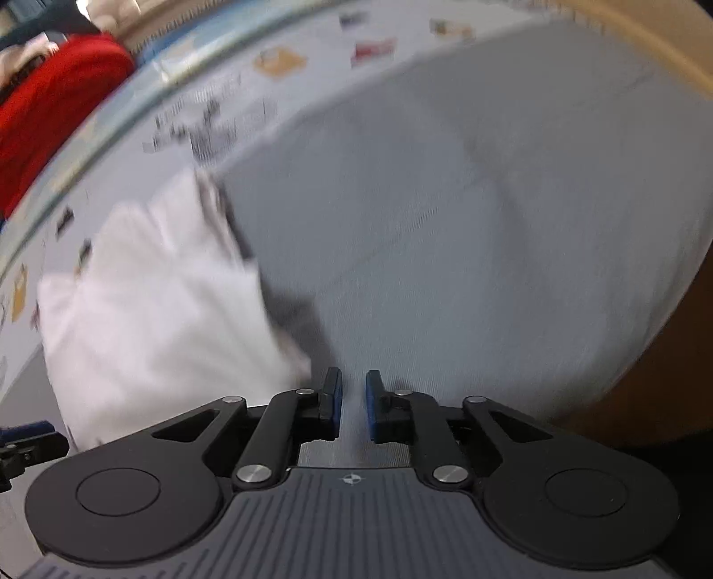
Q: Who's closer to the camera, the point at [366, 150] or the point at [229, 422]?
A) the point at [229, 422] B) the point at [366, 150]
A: A
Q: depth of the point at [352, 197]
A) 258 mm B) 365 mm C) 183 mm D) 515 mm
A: A
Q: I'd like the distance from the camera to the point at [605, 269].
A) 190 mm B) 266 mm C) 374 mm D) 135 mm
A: A
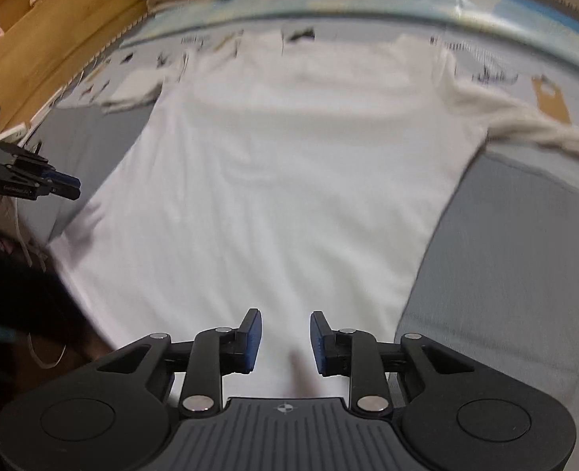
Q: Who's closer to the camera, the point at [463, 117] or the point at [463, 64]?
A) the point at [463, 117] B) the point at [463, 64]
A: A
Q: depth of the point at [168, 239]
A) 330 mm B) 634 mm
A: A
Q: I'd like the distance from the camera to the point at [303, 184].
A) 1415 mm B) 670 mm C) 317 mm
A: C
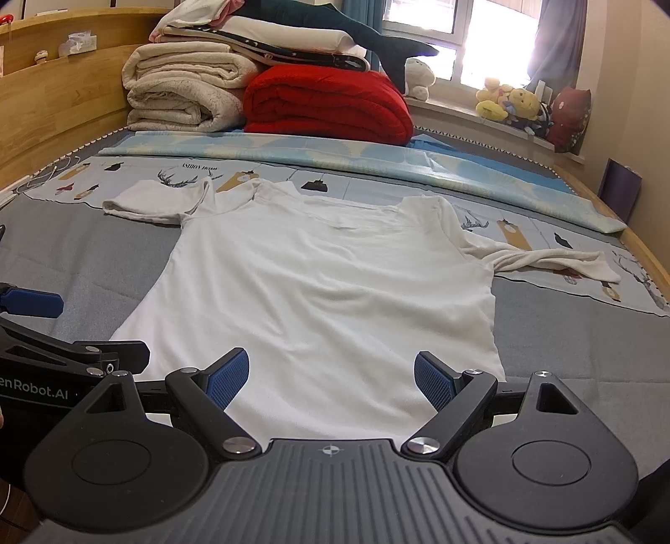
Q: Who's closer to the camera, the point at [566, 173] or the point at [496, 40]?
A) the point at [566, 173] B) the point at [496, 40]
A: A
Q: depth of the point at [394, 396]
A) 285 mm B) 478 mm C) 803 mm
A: A
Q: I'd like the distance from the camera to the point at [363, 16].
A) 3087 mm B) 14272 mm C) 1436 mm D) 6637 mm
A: C
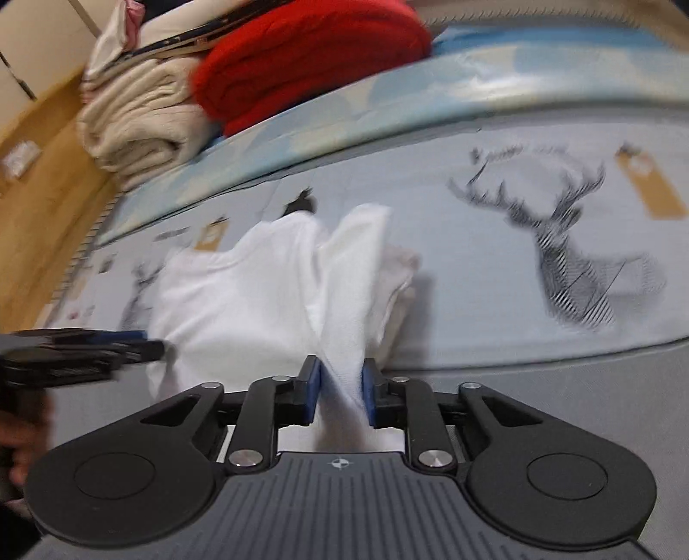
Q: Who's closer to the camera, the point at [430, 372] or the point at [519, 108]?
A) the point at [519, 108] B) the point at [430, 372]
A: B
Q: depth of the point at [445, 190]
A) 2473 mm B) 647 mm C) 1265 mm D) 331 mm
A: D
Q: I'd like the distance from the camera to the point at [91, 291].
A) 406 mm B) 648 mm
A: B
